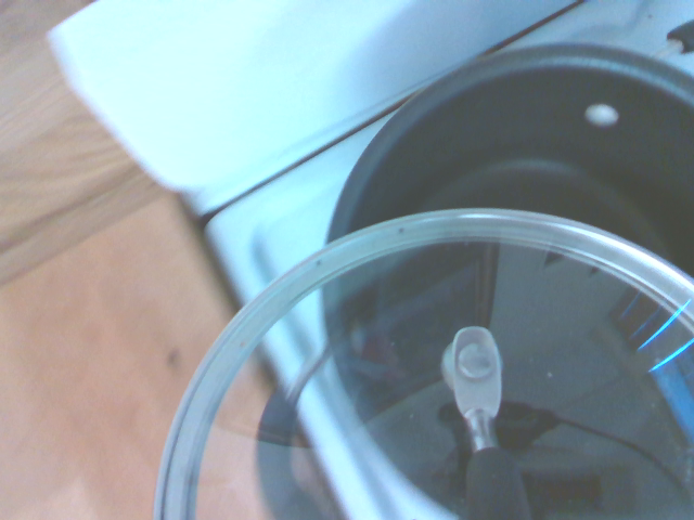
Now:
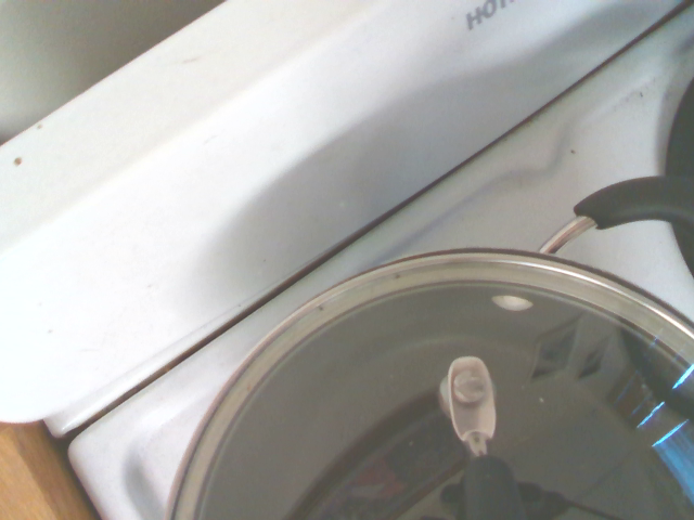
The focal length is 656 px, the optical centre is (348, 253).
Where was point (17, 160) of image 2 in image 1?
out of view
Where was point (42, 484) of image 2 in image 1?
[190, 243]
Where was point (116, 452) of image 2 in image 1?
[244, 231]
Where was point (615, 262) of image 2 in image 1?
hidden
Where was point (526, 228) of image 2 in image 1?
hidden
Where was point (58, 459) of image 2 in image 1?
[198, 232]
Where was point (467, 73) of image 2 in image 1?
out of view
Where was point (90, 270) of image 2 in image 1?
[258, 49]
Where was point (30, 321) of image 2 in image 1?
[209, 87]
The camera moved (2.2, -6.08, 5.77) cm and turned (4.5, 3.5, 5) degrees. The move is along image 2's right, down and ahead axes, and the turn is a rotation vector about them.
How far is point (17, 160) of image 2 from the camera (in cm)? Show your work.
In image 1: out of view, so can't triangulate
Estimated depth: about 19.1 cm
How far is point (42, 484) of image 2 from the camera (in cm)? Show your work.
In image 1: (190, 243)
Lens distortion: small
Without the rotation = (190, 243) rotated by (-4.5, -3.5, -5) degrees = (148, 311)
Disparity in y = 311 - 484 = -173 px
Pixels from centre = 311 - 253 = 58 px
Depth = (focal length * move down - pixels from centre * move ahead) / disparity = (656 * (-6.08) - 58 * 5.77) / (-173) = (-3988.48 - 334.66) / (-173) = -4323.14 / (-173) = 25.0 cm
